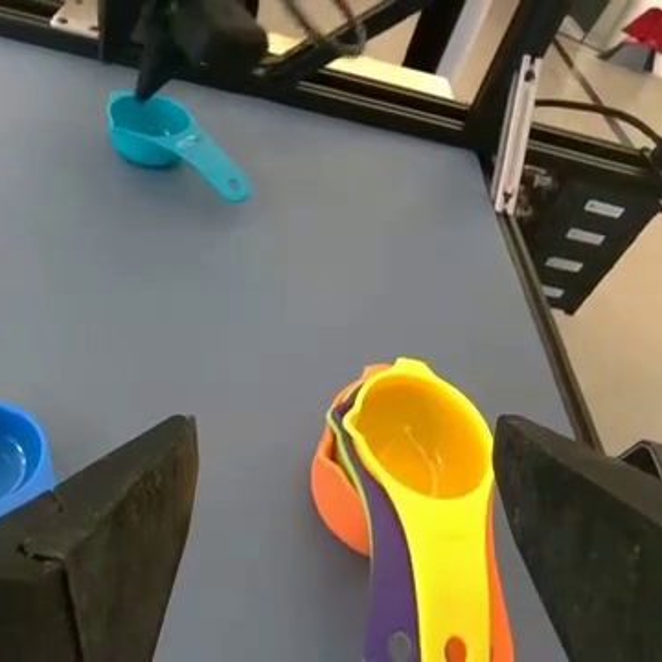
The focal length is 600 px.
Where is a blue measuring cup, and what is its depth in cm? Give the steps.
Position in the image: (160, 138)
Edges: (107, 113), (232, 162)
Size in the image = sqrt((232 - 107)^2 + (162 - 113)^2) = 134 px
True size: about 10.5 cm
Distance from the camera = focal length * true size / size in the image = 600 * 10.5 / 134 = 47.0 cm
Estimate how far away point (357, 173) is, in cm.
54.6
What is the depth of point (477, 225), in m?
0.54
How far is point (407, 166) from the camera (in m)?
0.58
